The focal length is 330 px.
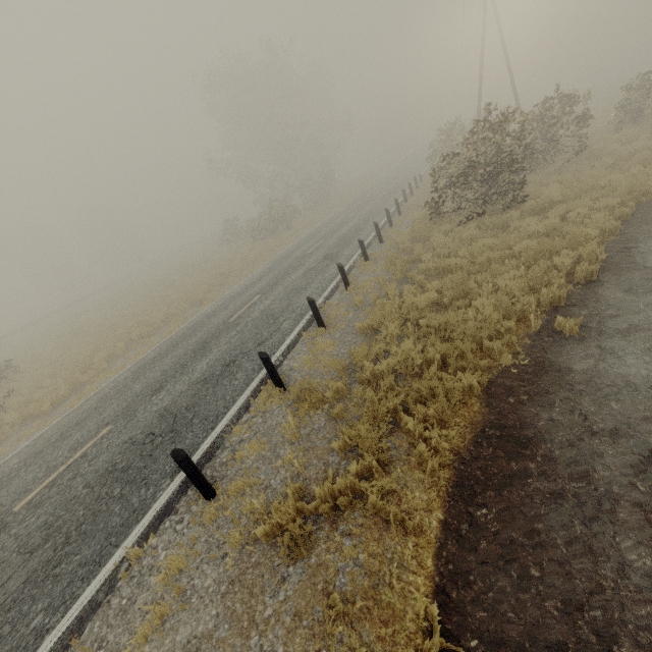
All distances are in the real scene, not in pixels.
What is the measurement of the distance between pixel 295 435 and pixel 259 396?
1.62 meters

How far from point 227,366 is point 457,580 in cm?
705

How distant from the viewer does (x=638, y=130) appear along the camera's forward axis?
45.6 feet

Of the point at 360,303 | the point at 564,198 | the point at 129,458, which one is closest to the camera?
the point at 129,458

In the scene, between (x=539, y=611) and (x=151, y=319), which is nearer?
(x=539, y=611)

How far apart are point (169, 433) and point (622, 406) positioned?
793cm

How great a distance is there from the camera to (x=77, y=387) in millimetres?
12508

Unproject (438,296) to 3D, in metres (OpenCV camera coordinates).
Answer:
(2.90, -0.75, 8.40)

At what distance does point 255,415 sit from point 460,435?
13.2 ft

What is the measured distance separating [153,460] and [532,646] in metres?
6.28

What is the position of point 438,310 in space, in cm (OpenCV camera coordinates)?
(283, -40, 819)

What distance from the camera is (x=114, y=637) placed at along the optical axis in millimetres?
3924

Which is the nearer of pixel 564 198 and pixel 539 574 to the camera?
pixel 539 574

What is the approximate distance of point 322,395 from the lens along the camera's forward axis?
6508 millimetres

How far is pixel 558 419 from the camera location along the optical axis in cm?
457

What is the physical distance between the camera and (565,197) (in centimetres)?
1111

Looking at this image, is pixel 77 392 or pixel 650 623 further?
pixel 77 392

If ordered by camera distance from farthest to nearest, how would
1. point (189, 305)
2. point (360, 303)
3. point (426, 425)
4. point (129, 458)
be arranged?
1. point (189, 305)
2. point (360, 303)
3. point (129, 458)
4. point (426, 425)

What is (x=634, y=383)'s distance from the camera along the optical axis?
4.66 m

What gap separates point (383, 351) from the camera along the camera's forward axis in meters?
7.22

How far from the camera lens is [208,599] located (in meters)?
3.91

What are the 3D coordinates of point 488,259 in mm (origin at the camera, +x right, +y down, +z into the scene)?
(4712, -1935, 9453)
